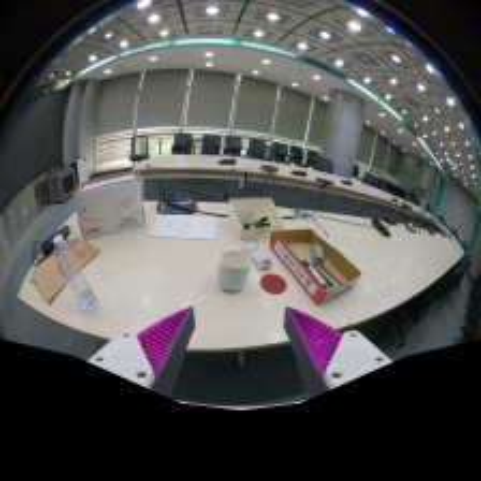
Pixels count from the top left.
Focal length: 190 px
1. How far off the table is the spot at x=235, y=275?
About 74 mm
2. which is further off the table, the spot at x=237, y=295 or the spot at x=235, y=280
The spot at x=235, y=280
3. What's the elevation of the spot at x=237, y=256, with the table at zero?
About 84 mm
